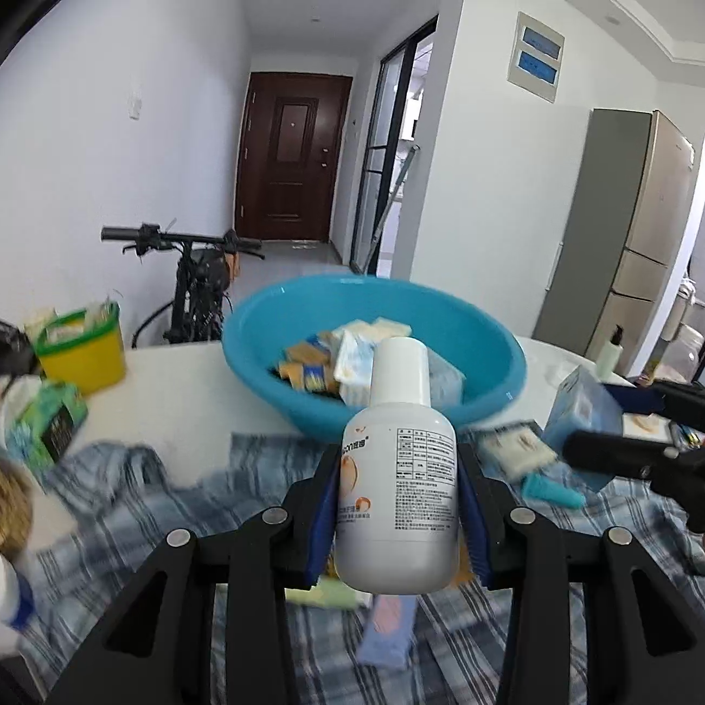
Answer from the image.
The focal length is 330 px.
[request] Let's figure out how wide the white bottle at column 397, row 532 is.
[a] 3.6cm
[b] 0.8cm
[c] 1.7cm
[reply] [a]
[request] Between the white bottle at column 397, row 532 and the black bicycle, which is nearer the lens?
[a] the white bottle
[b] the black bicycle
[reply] [a]
